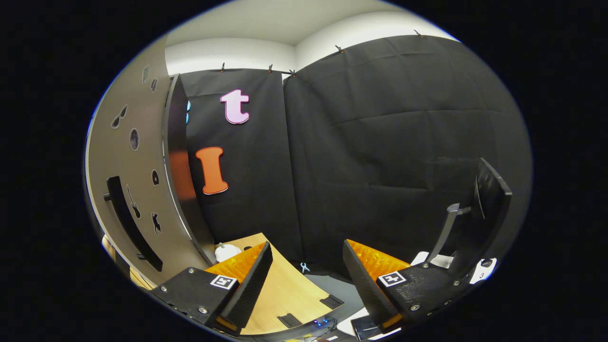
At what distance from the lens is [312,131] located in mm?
956

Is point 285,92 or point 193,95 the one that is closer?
point 193,95

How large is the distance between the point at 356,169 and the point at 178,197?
0.75m

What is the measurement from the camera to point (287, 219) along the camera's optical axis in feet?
3.83

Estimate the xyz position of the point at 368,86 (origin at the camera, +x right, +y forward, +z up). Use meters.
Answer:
(0.314, 0.587, 0.494)

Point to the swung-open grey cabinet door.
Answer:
(142, 199)

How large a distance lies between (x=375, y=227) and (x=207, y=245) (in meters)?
0.78

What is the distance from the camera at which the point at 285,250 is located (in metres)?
1.18

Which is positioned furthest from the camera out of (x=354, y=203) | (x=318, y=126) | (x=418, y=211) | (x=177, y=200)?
(x=318, y=126)

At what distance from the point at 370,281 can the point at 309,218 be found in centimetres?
109.9

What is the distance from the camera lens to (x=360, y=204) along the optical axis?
716 mm

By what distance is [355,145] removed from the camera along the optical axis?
2.332 feet

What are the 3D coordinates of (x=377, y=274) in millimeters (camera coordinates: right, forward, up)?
(49, 73, -78)

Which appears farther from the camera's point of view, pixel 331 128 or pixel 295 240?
pixel 295 240

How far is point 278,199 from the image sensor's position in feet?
3.65

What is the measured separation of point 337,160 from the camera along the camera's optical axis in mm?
820

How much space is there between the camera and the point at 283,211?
1140 millimetres

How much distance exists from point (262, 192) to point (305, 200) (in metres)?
0.32
